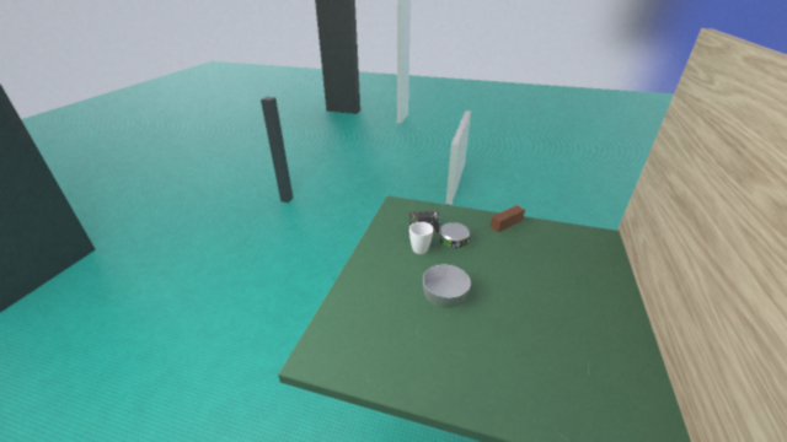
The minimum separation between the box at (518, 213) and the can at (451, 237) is 9.0 centimeters.
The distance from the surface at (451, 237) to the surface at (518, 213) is 24.2 centimeters.
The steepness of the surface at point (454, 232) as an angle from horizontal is 2 deg.
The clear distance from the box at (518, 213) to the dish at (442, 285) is 24.9 centimeters.
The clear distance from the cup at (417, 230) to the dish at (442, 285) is 8.8 centimeters.
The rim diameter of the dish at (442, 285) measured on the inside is 10.9 centimeters.
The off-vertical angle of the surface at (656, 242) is 0 deg.
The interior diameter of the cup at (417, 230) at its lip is 6.0 centimeters.
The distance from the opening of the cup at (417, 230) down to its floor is 6.9 centimeters.
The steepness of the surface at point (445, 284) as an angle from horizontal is 1 deg.
